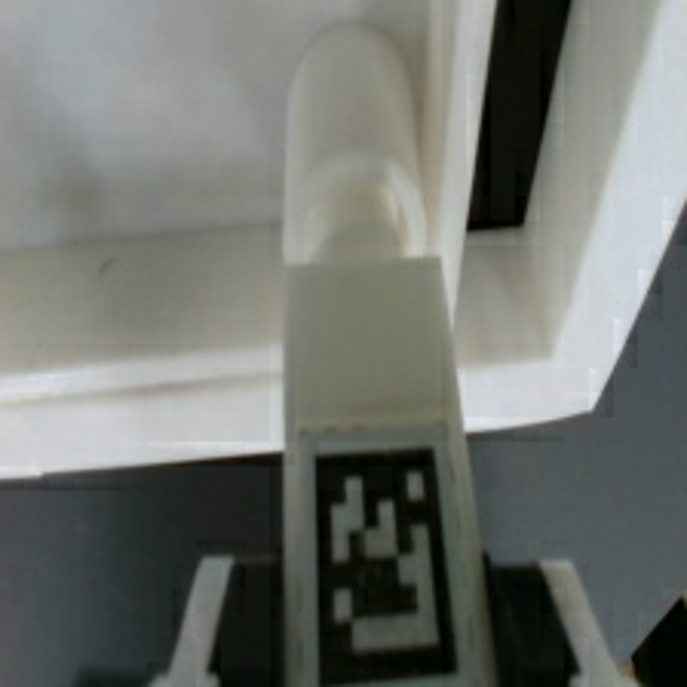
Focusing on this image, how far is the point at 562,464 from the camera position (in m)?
0.227

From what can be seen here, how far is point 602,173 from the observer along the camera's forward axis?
4.23 inches

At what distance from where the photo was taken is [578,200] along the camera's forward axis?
0.390 feet

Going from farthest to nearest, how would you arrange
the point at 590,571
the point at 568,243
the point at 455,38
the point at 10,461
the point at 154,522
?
the point at 590,571
the point at 154,522
the point at 10,461
the point at 568,243
the point at 455,38

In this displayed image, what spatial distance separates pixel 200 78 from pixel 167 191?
0.079 ft

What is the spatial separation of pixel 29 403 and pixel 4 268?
0.025m

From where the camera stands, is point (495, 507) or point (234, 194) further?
point (495, 507)

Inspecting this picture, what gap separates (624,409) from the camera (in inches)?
8.16

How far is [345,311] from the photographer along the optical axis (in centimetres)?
8.2

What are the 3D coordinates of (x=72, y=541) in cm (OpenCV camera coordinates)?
(-13.4, 5.6, 23.6)

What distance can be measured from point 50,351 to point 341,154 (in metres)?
0.087

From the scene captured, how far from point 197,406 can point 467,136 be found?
85mm

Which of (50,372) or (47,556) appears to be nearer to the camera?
(50,372)

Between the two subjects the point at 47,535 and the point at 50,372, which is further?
the point at 47,535

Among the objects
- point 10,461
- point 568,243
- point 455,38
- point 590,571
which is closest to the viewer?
point 455,38

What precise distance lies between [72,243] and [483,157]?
120 mm

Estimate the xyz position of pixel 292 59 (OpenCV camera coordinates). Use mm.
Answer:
(-14, -39, 120)

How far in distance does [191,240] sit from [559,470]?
177mm

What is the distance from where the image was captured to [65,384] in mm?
131

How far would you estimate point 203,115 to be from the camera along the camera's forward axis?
0.125 metres

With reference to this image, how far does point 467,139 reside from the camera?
104 millimetres

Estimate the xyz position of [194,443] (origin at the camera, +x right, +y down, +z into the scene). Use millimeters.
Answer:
(-46, 18, 145)

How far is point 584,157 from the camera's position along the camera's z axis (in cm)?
11.5
